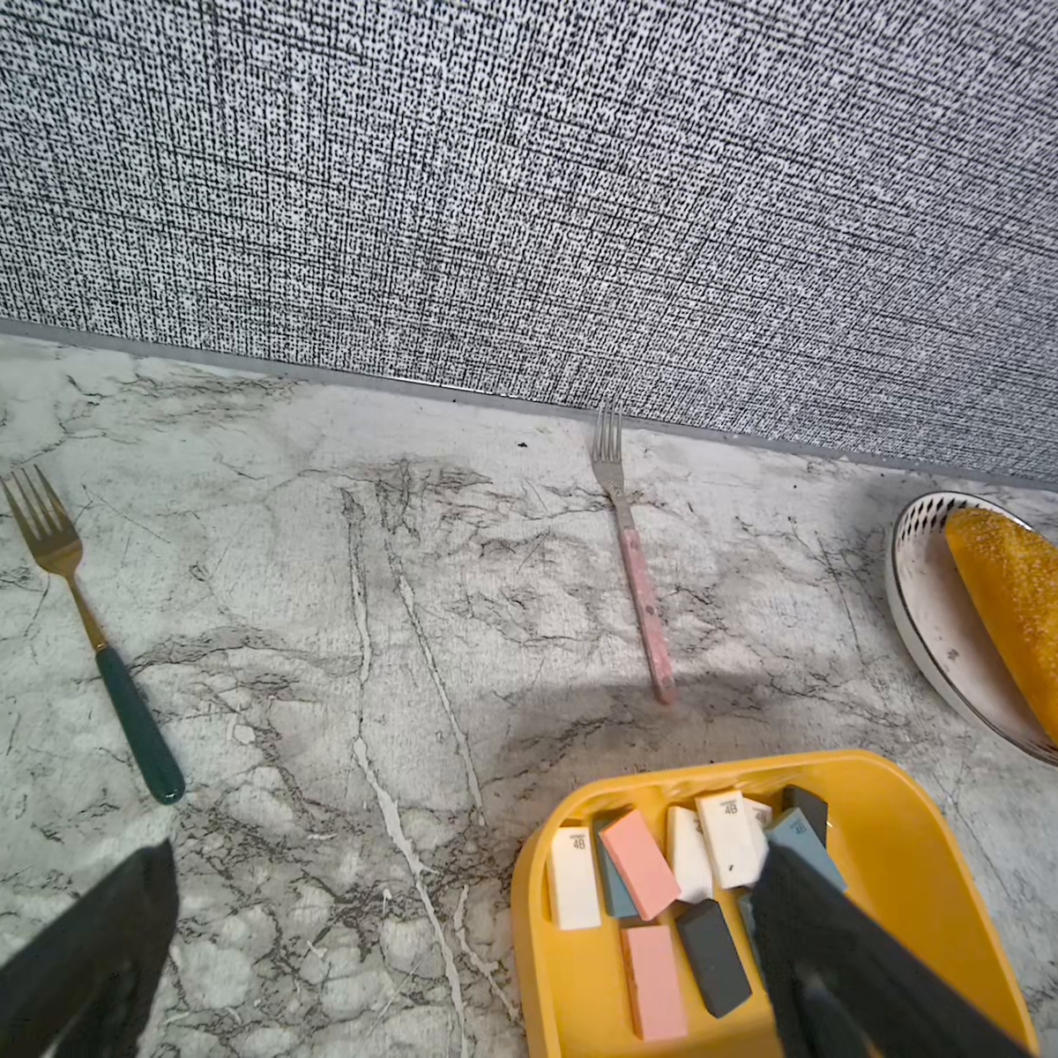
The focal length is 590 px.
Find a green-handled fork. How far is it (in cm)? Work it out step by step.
Location: (99, 632)
Endpoints: (16, 467), (181, 798)
Apparent span = √((181 − 16)² + (798 − 467)²) = 370 px
Physical span ≈ 20.4 cm
Distance = focal length × physical span / apparent span = 590 × 20.4 / 370 = 32.5 cm
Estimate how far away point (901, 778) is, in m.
0.316
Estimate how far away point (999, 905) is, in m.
0.367
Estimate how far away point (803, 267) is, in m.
0.407
